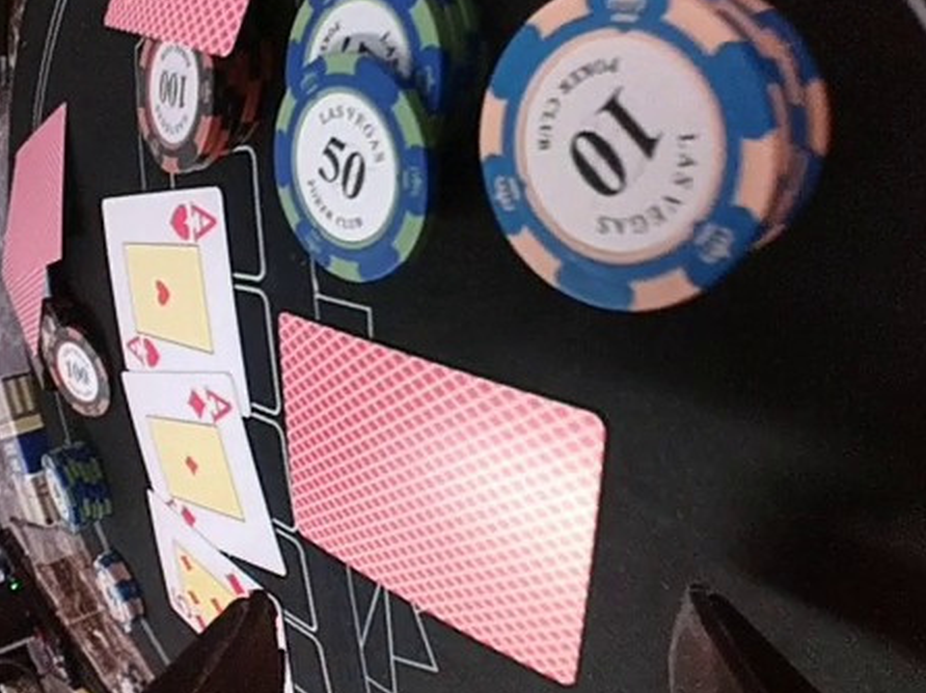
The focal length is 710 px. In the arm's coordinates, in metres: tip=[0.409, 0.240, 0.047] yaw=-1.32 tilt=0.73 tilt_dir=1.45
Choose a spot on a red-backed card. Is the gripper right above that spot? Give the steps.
Red-backed card: pixel (449, 482)
Spot straight below the gripper: (598, 540)
Gap right in the picture ≈ -0.035 m
Gap up in the picture ≈ 0.001 m
Picture right, in the arm's axes = (cos(yaw), sin(yaw)) = (cos(-1.32), sin(-1.32)) = (0.248, -0.969)
Picture up, in the arm's axes = (-sin(yaw), cos(yaw)) = (0.969, 0.248)
Move = gap right * picture right + gap up * picture up = -0.035 * (0.248, -0.969) + 0.001 * (0.969, 0.248) = (-0.008, 0.034) m
Target = tip + move = (0.409, 0.240) + (-0.008, 0.034) = (0.401, 0.274) m
Distance to move = sqrt((-0.008)^2 + 0.034^2) = 0.035 m
Lined up (within 0.02 m)? 0.035 >= 0.02, so no
